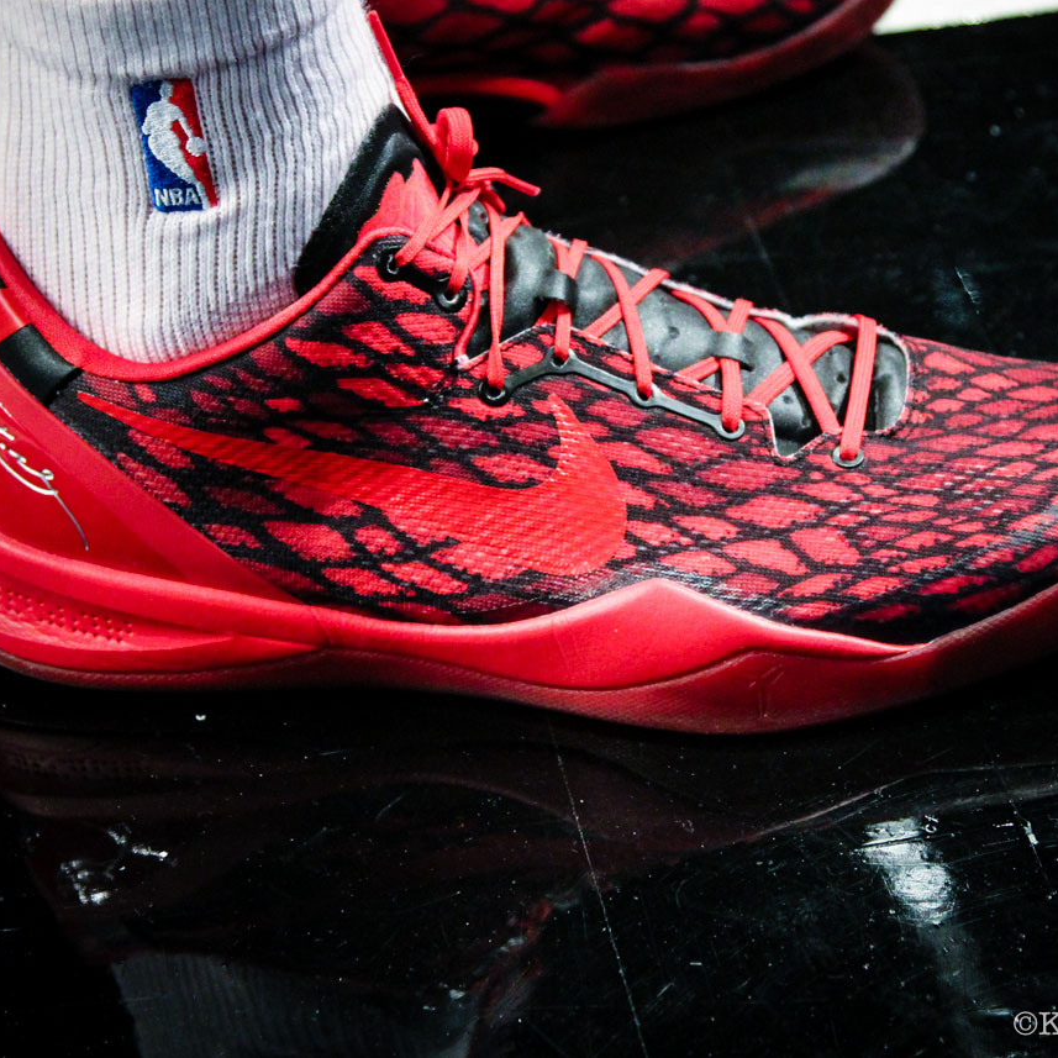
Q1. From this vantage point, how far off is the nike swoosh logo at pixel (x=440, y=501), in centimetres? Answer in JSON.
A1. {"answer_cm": 51.0}

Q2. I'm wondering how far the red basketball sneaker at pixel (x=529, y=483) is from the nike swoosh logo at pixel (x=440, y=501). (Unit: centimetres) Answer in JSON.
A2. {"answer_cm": 2.2}

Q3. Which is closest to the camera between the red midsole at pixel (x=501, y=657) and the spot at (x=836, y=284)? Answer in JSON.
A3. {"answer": "red midsole at pixel (x=501, y=657)"}

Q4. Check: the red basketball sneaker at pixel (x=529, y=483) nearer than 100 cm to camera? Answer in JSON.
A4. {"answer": true}

